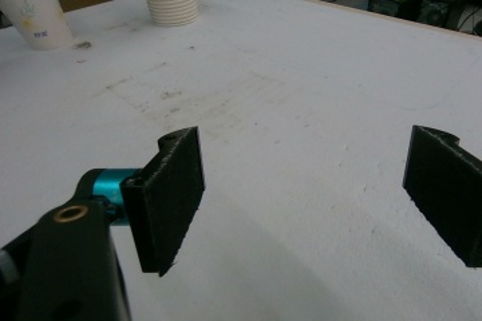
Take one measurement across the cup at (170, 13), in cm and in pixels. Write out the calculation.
Physical size: about 6.9 cm
Edge pixels: (150, 13), (197, 13)
Apparent size = 197 - 150 = 47 px
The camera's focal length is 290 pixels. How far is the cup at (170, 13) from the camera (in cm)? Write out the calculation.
Distance from the camera = focal length * physical size / apparent size = 290 * 6.9 / 47 = 42.6 cm
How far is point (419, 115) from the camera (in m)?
0.258
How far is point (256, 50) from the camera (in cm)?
36.9
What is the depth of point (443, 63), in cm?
32.6
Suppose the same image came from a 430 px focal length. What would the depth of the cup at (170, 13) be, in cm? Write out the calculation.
Distance from the camera = focal length * physical size / apparent size = 430 * 6.9 / 47 = 63.1 cm
